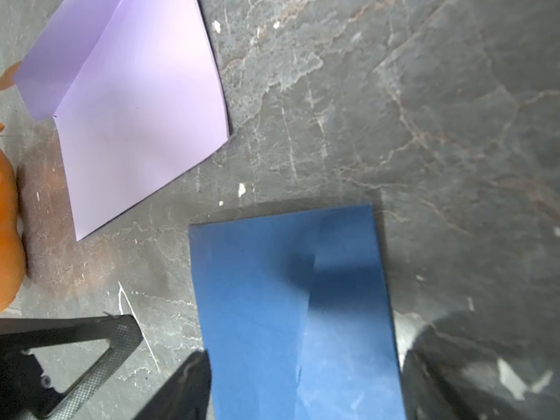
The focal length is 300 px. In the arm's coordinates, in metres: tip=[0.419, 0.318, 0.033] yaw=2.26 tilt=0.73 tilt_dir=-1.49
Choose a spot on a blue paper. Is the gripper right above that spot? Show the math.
Blue paper: pixel (288, 275)
Where the gripper would land: (341, 340)
Gap right in the picture ~ -0.024 m
Gap up in the picture ~ 0.018 m
Picture right, in the arm's axes = (cos(yaw), sin(yaw)) = (cos(2.26), sin(2.26)) = (-0.636, 0.772)
Picture up, in the arm's axes = (-sin(yaw), cos(yaw)) = (-0.772, -0.636)
Move = gap right * picture right + gap up * picture up = -0.024 * (-0.636, 0.772) + 0.018 * (-0.772, -0.636) = (0.001, -0.030) m
Goal = tip + move = (0.419, 0.318) + (0.001, -0.030) = (0.420, 0.288) m
Length of the move = sqrt(0.001**2 + (-0.030)**2) = 0.030 m
Lined up (within 0.02 m)? 0.030 >= 0.02, so no
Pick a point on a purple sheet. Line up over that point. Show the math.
Purple sheet: pixel (116, 69)
Where the gripper would land: (341, 340)
Gap right in the picture ~ -0.163 m
Gap up in the picture ~ 0.115 m
Picture right, in the arm's axes = (cos(yaw), sin(yaw)) = (cos(2.26), sin(2.26)) = (-0.636, 0.772)
Picture up, in the arm's axes = (-sin(yaw), cos(yaw)) = (-0.772, -0.636)
Move = gap right * picture right + gap up * picture up = -0.163 * (-0.636, 0.772) + 0.115 * (-0.772, -0.636) = (0.015, -0.199) m
Goal = tip + move = (0.419, 0.318) + (0.015, -0.199) = (0.434, 0.119) m
Length of the move = sqrt(0.015**2 + (-0.199)**2) = 0.200 m
Lined up already (within 0.02 m)? 0.200 >= 0.02, so no
